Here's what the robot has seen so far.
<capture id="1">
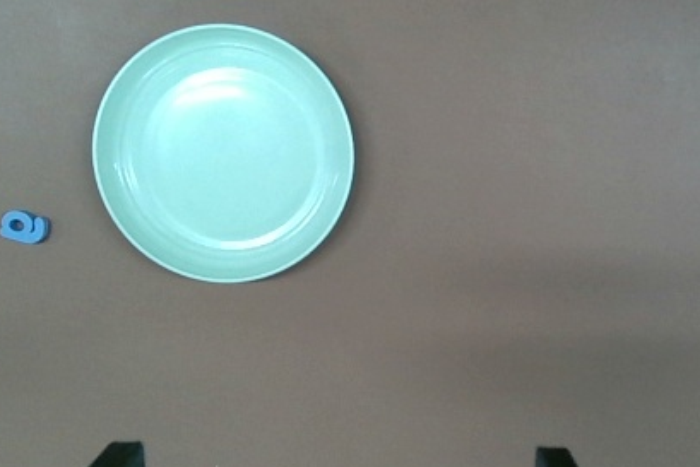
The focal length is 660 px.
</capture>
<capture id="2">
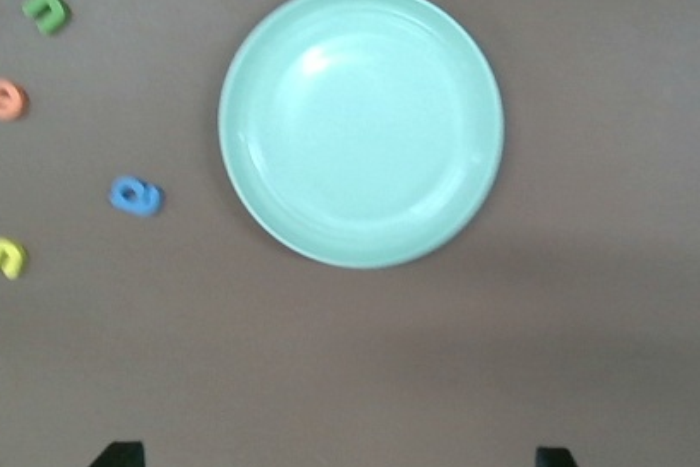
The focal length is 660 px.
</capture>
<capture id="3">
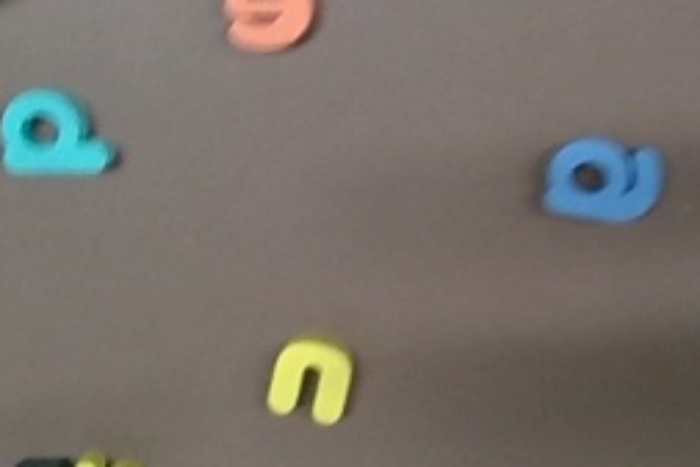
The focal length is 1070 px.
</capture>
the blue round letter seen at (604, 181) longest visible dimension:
36 mm
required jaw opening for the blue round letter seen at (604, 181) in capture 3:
25 mm
